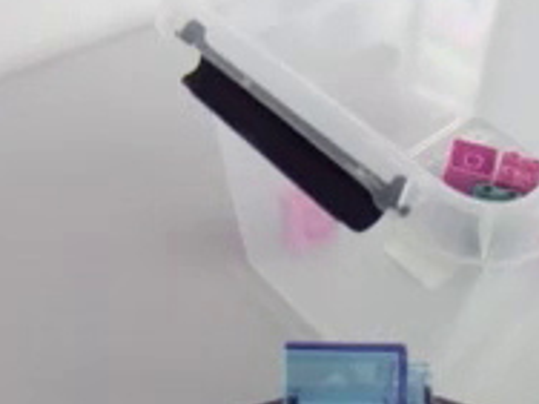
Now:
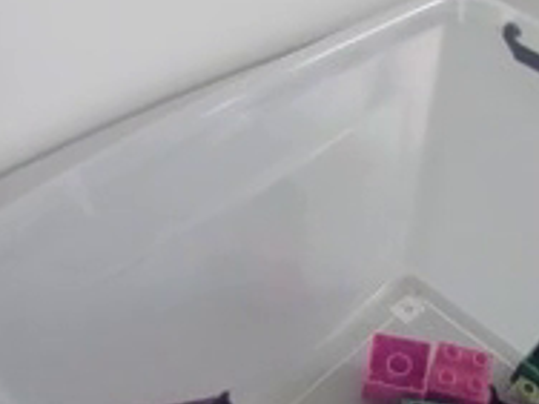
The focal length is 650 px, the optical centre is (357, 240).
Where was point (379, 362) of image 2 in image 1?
[458, 156]
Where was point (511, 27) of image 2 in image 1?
out of view
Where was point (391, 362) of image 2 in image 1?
[467, 158]
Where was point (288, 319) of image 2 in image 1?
[390, 115]
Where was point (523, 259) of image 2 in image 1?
out of view
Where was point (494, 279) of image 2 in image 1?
out of view
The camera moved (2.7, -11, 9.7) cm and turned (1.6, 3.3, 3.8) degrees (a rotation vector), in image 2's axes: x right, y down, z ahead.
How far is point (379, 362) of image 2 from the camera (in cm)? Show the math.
Same point in image 1: (458, 156)
Lens distortion: small
Corrected for the turn = (458, 156) rotated by (-1.6, -3.3, -3.8) degrees = (415, 170)
Shift in y = 170 − 362 = -192 px
Pixels from centre = 170 − 240 = -70 px
Depth = (focal length × move down − pixels from centre × move ahead) ÷ shift = (650 × (-11) − (-70) × 9.7) ÷ (-192) = (-7150 − (-679)) ÷ (-192) = -6471 ÷ (-192) = 33.7 cm
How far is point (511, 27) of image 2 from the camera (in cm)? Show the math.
Same point in image 1: out of view, so can't triangulate
Estimated depth ≈ 29.3 cm
